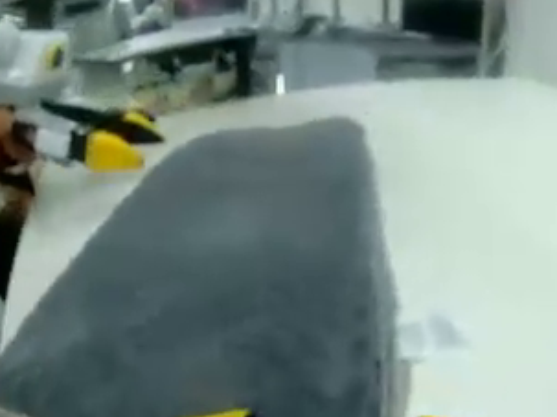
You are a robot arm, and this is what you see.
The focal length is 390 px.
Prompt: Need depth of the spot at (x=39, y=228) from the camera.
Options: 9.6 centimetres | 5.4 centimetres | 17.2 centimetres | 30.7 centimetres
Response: 30.7 centimetres

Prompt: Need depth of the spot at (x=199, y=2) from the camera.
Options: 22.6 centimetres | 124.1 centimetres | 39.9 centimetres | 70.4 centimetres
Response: 70.4 centimetres

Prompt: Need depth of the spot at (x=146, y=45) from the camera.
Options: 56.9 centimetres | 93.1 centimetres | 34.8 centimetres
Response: 56.9 centimetres

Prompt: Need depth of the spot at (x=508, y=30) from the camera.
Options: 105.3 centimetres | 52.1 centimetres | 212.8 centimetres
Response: 212.8 centimetres

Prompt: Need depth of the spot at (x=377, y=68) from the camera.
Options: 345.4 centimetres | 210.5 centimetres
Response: 210.5 centimetres

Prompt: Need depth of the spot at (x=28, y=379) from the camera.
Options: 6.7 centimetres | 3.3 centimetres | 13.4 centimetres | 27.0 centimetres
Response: 13.4 centimetres

